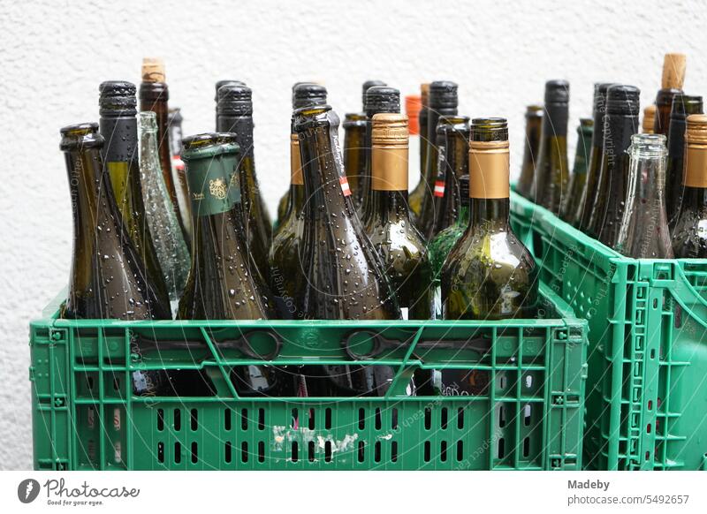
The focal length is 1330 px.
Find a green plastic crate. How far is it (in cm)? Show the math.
Location: (322, 428)
Edge pixels: (34, 402), (582, 397)
Apparent span = sqrt((582 - 34)^2 + (402 - 397)^2) = 548 px
Actual span: about 39.5 cm
Distance = focal length * actual span / apparent span = 1330 * 39.5 / 548 = 95.9 cm
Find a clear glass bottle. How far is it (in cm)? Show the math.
Location: (161, 211)
Edge pixels: (141, 112), (178, 298)
Apparent span = sqrt((178 - 141)^2 + (298 - 112)^2) = 190 px
Actual span: about 17.6 cm
Distance = focal length * actual span / apparent span = 1330 * 17.6 / 190 = 123.2 cm
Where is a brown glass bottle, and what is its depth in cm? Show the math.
Location: (129, 174)
Edge pixels: (110, 80), (163, 308)
Apparent span = sqrt((163 - 110)^2 + (308 - 80)^2) = 234 px
Actual span: about 18.8 cm
Distance = focal length * actual span / apparent span = 1330 * 18.8 / 234 = 106.9 cm
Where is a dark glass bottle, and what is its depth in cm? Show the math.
Location: (339, 249)
Edge pixels: (310, 109), (366, 392)
Apparent span = sqrt((366 - 310)^2 + (392 - 109)^2) = 288 px
Actual span: about 22.5 cm
Distance = focal length * actual span / apparent span = 1330 * 22.5 / 288 = 103.9 cm
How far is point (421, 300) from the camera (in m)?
1.11
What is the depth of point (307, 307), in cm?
105.1
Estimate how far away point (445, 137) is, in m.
1.17
